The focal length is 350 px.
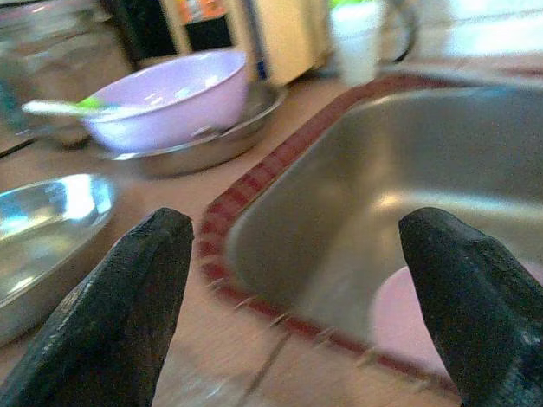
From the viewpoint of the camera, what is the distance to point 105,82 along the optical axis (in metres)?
0.387

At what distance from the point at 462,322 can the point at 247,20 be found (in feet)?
1.150

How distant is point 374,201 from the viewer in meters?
0.405

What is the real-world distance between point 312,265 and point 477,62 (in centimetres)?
28.8

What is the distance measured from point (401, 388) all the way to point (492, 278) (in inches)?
2.67

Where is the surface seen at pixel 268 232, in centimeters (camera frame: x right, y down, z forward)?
(-0.2, 2.2, 26.5)

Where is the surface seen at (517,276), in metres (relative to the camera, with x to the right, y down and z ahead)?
(0.045, 0.013, 0.064)

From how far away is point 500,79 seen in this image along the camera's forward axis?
327mm

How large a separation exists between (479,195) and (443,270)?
361mm

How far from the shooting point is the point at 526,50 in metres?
0.375

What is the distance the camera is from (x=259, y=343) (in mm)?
140

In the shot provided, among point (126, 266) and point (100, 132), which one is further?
point (100, 132)

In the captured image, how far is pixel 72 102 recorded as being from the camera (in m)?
0.369

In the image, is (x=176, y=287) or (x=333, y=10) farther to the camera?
(x=333, y=10)

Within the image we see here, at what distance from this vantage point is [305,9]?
38.3cm

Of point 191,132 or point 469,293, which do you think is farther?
point 191,132

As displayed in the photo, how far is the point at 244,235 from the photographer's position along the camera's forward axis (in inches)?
9.30

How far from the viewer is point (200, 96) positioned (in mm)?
247

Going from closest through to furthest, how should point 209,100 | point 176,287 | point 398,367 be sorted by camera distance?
point 176,287 → point 398,367 → point 209,100

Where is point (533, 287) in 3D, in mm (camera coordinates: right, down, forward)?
(47, 15, 63)

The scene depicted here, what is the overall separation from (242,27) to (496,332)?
361mm

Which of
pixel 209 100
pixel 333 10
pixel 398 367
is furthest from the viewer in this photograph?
pixel 333 10

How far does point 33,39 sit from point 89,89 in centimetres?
6.4
